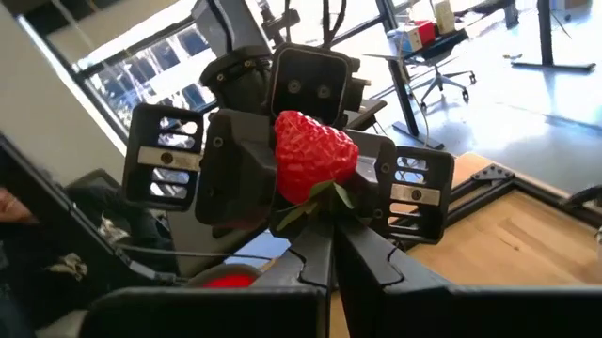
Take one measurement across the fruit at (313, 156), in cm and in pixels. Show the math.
True size ≈ 3.0 cm
Edge pixels: (276, 157), (357, 155)
Size in the image = √((357 − 276)² + (157 − 155)²) = 81 px
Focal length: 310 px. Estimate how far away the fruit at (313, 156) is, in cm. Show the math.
Depth = focal length × true size ÷ size in the image = 310 × 3.0 ÷ 81 = 11.5 cm
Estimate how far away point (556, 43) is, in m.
2.99
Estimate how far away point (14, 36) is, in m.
2.63
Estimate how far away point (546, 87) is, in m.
2.46
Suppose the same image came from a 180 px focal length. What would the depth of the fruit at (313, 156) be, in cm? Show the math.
Depth = focal length × true size ÷ size in the image = 180 × 3.0 ÷ 81 = 6.7 cm
